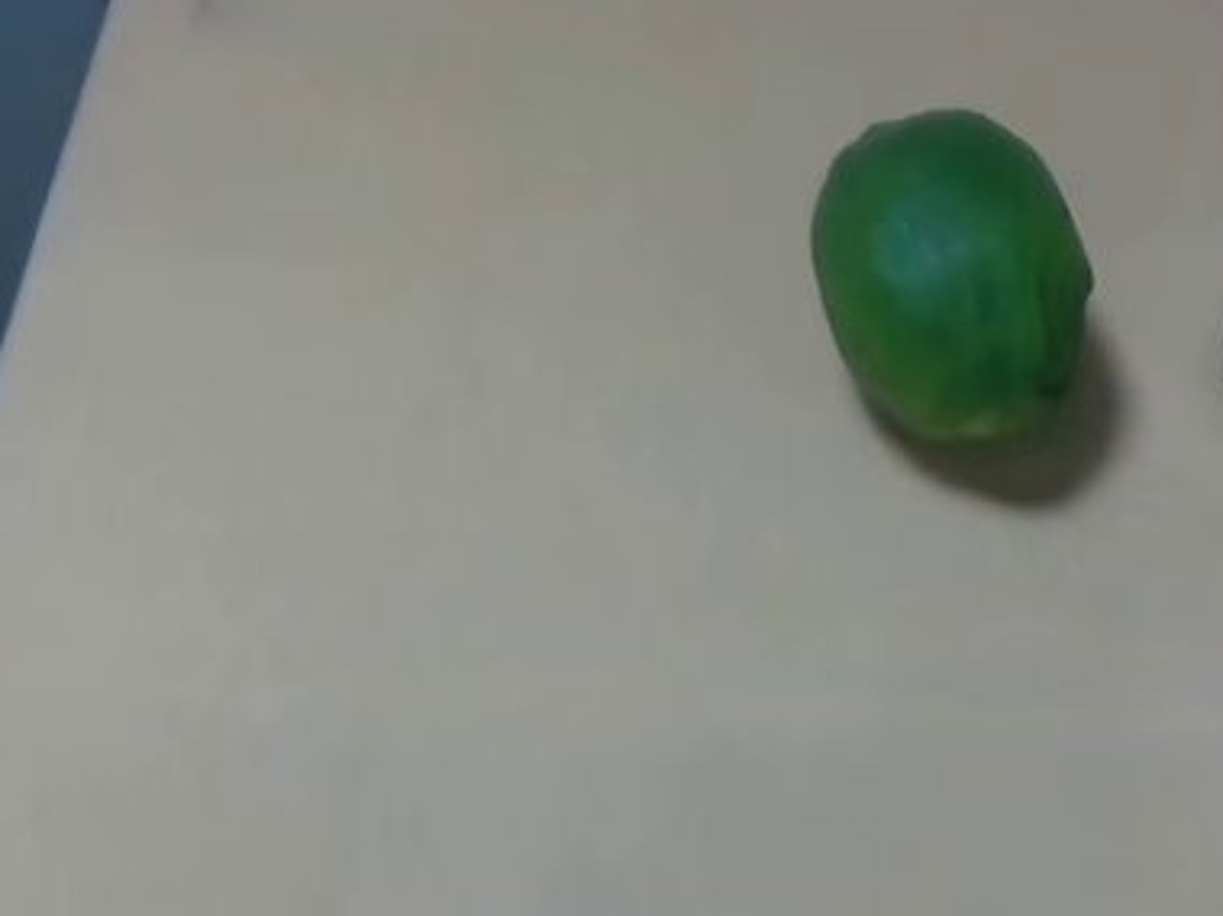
Prompt: 110 mm: is the lime wider than that?
Response: no

Prompt: camera to the lime distance pls
A rough figure will do.
Response: 406 mm

